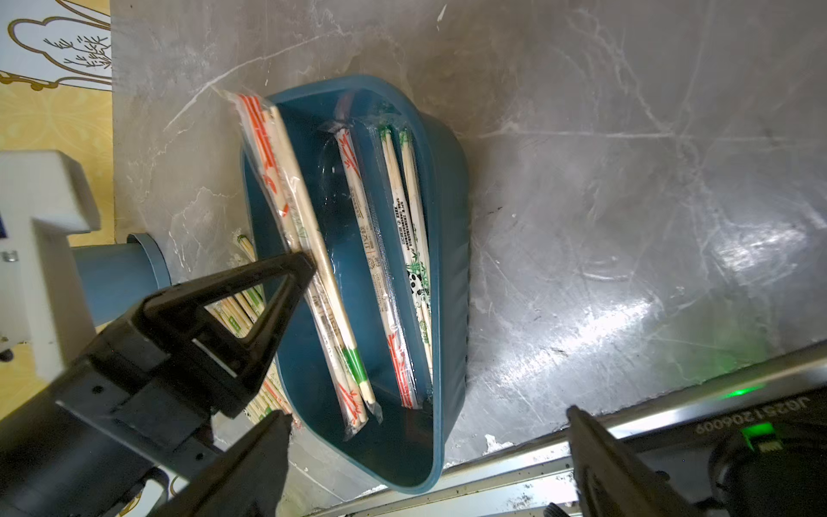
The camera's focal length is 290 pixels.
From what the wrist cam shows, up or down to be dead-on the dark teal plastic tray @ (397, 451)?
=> down
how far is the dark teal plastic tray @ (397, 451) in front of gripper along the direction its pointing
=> around 78 millimeters
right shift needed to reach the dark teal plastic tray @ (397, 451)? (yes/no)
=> no
